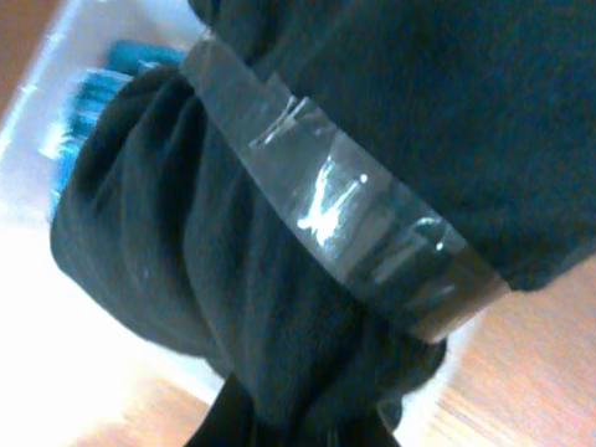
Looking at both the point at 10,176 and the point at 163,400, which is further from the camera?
the point at 163,400

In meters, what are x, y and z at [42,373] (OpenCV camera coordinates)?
(-0.290, 0.170, 0.436)

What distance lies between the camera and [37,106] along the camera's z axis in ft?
1.107

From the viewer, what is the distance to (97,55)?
368 millimetres

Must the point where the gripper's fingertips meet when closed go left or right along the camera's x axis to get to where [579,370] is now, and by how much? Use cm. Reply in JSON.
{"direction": "right", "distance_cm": 23.8}

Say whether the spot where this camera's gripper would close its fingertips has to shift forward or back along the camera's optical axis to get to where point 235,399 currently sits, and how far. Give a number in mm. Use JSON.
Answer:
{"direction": "back", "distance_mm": 26}

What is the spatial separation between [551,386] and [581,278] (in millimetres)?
95

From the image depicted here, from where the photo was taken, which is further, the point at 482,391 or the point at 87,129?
the point at 482,391

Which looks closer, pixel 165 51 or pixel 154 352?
pixel 165 51

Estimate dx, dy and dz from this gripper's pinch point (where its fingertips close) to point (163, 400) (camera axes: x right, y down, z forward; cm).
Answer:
(-13.2, 14.8, 31.1)

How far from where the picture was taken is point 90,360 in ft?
1.406

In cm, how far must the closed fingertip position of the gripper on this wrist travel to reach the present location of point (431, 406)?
32.0

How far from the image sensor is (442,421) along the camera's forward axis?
358 mm

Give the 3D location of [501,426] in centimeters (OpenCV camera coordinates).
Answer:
(17.1, 17.1, 35.0)

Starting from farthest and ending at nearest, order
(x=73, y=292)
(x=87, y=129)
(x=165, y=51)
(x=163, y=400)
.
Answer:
(x=73, y=292), (x=163, y=400), (x=165, y=51), (x=87, y=129)

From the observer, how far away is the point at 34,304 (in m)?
0.453

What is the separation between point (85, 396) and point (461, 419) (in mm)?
379

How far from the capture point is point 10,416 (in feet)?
1.427

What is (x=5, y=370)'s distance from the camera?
44.5 cm

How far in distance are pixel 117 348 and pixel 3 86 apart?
0.395 meters

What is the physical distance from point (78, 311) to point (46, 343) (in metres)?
0.055

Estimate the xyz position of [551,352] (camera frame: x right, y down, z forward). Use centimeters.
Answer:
(21.4, 10.9, 35.2)

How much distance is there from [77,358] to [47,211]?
0.174 metres

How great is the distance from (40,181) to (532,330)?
0.458 meters

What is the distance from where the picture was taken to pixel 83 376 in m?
0.426

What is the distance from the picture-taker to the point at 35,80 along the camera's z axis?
32.9 centimetres

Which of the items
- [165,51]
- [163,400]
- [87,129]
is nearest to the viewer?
[87,129]
